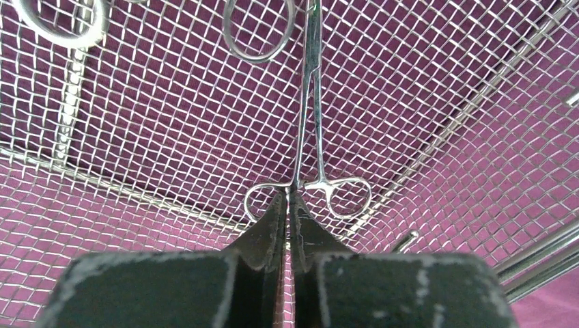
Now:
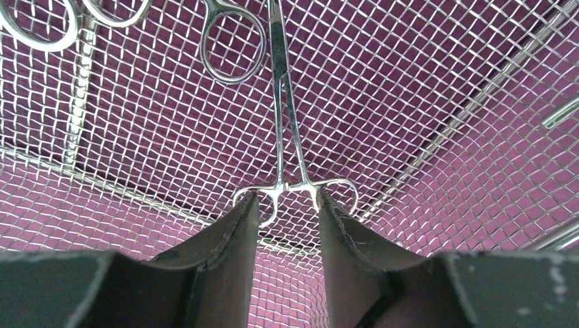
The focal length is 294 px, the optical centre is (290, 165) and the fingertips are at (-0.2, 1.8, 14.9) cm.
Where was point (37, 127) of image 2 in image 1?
[24, 118]
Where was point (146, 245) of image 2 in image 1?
[146, 246]
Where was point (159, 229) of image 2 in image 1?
[159, 229]
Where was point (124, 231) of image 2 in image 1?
[122, 232]
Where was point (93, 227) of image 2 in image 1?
[88, 228]
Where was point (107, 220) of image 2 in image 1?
[102, 220]
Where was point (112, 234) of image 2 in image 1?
[108, 234]
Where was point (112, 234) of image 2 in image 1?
[108, 235]
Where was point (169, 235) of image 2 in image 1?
[170, 234]
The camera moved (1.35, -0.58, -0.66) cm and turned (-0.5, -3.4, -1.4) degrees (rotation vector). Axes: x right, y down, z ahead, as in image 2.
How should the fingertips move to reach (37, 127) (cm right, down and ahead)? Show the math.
Match in image 1: (24, 118)
Lens distortion: small
Without the rotation = (24, 118) rotated by (0.5, 3.4, 1.4) degrees = (55, 112)
Parallax in x = 55 - 37 = 18 px
Pixels from centre = 55 - 290 = -235 px
Depth = (focal length · move right - pixels from centre · move ahead) / parallax = (294 · 1.35 - (-235) · (-0.66)) / 18 = (396.9 - 155.1) / 18 = 241.8 / 18 = 13.4 cm
Right of the camera ≈ -11.7 cm
Down from the camera ≈ -1.7 cm
Offset = (right, down, depth) - fingertips = (-11.7, -1.7, 13.4) - (-0.2, 1.8, 14.9) = (-11.5, -3.5, -1.5) cm
If I closed now, would that point be between the fingertips? no
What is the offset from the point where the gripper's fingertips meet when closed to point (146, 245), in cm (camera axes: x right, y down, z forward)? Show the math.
Match in image 1: (146, 246)
Lens distortion: small
Without the rotation = (146, 246) rotated by (0.5, 3.4, 1.4) degrees = (166, 238)
Parallax in x = 166 - 146 = 20 px
Pixels from centre = 166 - 290 = -124 px
Depth = (focal length · move right - pixels from centre · move ahead) / parallax = (294 · 1.35 - (-124) · (-0.66)) / 20 = (396.9 - 81.84) / 20 = 315.06 / 20 = 15.8 cm
Right of the camera = (x - centre x) · depth / focal length = (146 - 290) · 15.8 / 294 = -7.7 cm
Down from the camera = (y - centre y) · depth / focal length = (245 - 165) · 15.8 / 294 = 4.3 cm
Offset = (right, down, depth) - fingertips = (-7.7, 4.3, 15.8) - (-0.2, 1.8, 14.9) = (-7.5, 2.5, 0.9) cm
If I closed now, would that point be between the fingertips? no
